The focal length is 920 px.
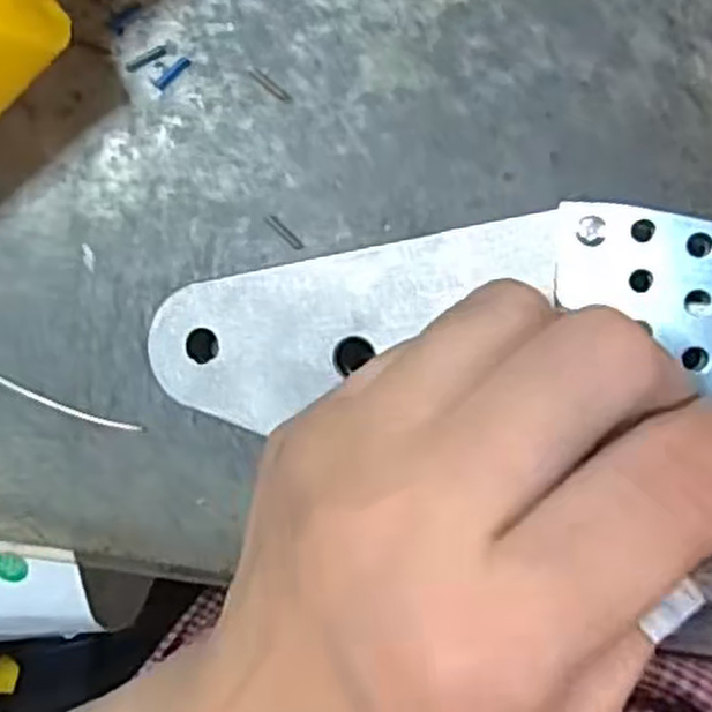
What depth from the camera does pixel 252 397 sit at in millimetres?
208

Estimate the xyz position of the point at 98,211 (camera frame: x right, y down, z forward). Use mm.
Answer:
(-64, -36, 225)

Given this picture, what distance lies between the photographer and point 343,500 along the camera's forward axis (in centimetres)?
14.5

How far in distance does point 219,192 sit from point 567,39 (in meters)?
0.089

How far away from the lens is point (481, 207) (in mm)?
212

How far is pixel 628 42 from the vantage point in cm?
20.5

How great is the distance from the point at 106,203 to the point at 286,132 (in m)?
0.049

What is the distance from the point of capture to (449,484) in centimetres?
13.9

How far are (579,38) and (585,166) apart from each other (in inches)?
1.16

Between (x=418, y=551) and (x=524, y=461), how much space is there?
0.066 feet

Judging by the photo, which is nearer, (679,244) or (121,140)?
(679,244)

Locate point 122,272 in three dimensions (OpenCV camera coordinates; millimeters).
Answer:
(-58, -21, 224)

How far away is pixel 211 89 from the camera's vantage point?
21.9cm

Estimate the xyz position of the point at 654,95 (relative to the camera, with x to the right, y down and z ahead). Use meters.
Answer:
(0.068, -0.059, 0.205)

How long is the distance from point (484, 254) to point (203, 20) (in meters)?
0.093

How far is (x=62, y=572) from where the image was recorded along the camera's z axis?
0.241m

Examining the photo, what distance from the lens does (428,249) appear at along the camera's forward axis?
0.192m

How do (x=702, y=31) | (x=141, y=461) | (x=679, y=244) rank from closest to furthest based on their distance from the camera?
1. (x=679, y=244)
2. (x=702, y=31)
3. (x=141, y=461)

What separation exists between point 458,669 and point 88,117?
0.161 metres

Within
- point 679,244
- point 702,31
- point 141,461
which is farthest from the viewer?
point 141,461

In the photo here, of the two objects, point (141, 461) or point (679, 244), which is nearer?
point (679, 244)

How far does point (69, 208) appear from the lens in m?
0.226
